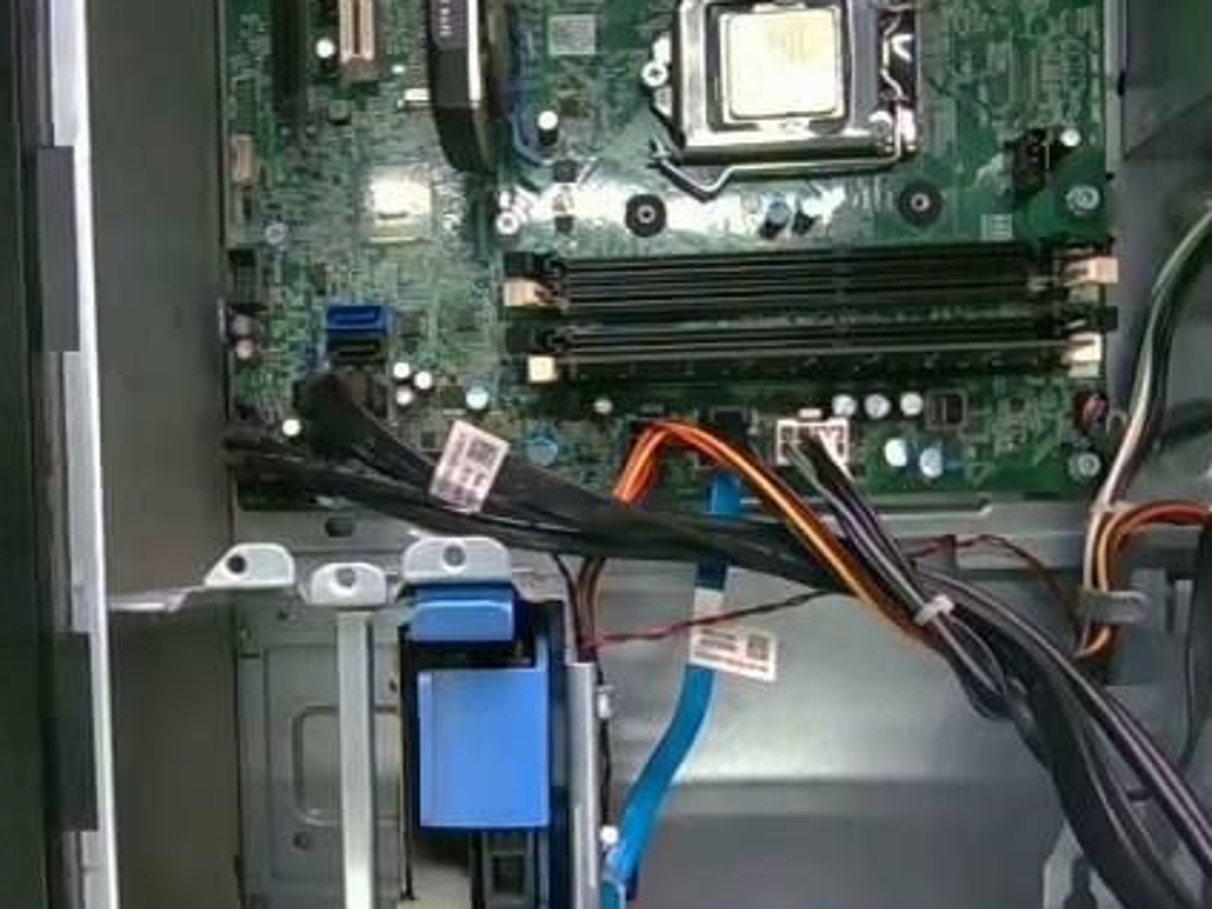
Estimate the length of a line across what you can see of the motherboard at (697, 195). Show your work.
Physical size ≈ 24.6 cm
Edges: (227, 195), (1107, 195)
Size in the image = 1107 − 227 = 880 px
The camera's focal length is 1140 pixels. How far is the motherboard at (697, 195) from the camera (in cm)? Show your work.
Distance = focal length × physical size ÷ size in the image = 1140 × 24.6 ÷ 880 = 31.9 cm
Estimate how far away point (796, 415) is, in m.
0.310
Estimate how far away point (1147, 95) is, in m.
0.304
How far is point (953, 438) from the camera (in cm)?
31.4
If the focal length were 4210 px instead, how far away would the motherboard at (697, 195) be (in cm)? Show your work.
Distance = focal length × physical size ÷ size in the image = 4210 × 24.6 ÷ 880 = 117.7 cm
